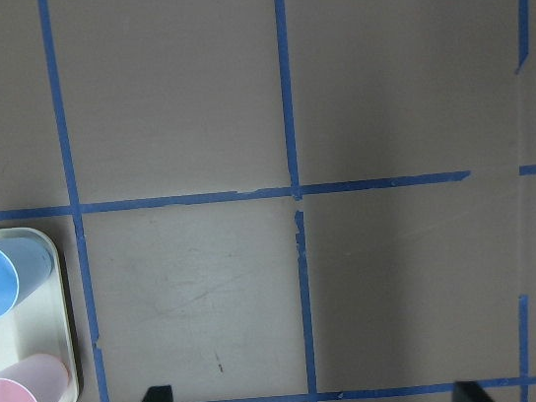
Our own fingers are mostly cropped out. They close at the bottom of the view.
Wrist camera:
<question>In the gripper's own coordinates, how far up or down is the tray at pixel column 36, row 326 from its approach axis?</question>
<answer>88 millimeters down</answer>
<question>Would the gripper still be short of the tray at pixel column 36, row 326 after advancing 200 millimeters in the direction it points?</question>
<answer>Yes</answer>
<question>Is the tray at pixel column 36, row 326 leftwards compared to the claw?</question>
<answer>Yes</answer>
